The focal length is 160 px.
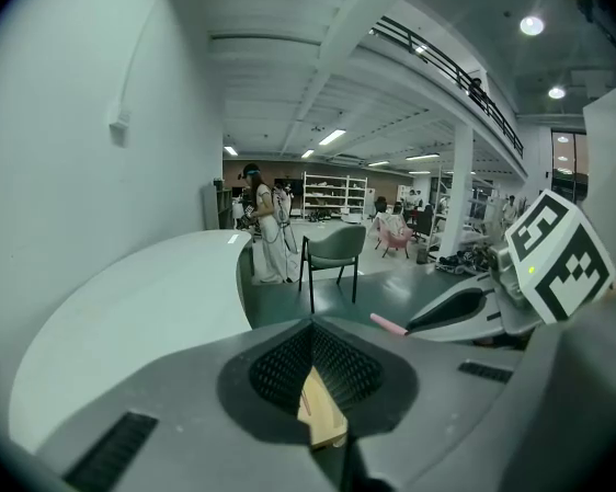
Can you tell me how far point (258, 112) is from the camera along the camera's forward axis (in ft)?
8.38

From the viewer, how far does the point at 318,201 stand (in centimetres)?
496.3

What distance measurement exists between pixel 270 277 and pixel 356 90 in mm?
3021

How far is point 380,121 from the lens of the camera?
2.75 m

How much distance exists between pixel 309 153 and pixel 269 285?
4158 mm

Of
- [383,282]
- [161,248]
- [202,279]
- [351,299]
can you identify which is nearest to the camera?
[202,279]

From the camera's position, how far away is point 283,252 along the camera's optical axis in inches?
82.37

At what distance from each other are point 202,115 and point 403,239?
12.477ft

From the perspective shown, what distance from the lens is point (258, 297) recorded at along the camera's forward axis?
152.9 centimetres

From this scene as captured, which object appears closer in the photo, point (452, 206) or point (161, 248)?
point (161, 248)

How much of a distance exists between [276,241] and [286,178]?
3488 millimetres

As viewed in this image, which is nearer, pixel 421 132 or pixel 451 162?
pixel 421 132

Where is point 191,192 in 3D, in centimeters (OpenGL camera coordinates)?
(-96.2, 43.3, -116.3)

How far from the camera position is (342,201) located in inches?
193.40

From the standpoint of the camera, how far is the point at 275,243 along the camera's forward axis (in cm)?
202.4

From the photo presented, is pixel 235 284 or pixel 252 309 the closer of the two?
pixel 235 284

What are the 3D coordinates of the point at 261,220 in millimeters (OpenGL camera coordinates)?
(-567, 304, -1961)

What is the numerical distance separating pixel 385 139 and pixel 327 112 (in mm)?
1862

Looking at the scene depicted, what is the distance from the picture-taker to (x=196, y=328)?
0.28 meters

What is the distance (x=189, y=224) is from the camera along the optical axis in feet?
3.78

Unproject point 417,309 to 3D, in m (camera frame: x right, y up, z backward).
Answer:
(1.044, -0.623, -1.384)

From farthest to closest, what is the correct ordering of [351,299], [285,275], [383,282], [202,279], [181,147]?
[285,275], [383,282], [351,299], [181,147], [202,279]

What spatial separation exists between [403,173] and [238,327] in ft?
20.05
